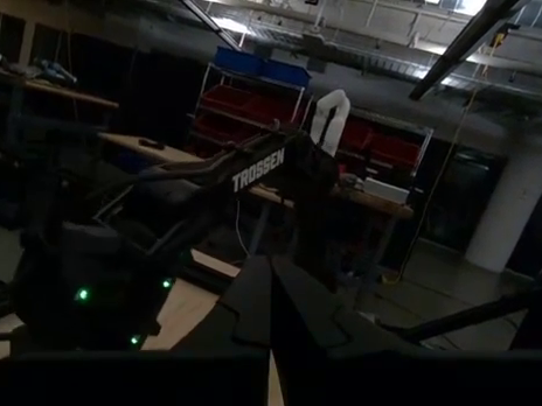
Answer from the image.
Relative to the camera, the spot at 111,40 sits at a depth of 4.54 metres.
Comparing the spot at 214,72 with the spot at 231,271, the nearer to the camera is the spot at 231,271.
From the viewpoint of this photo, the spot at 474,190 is 4.64 metres away.
